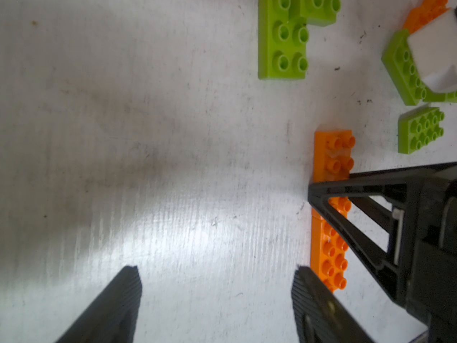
From the camera's view, which side of the gripper is the small green square brick @ (420,129) on, right or left?
Answer: right
If the photo were flipped upside down, which of the orange brick @ (432,8) or the small green square brick @ (420,129) would end up nearer the bottom edge?
Answer: the orange brick
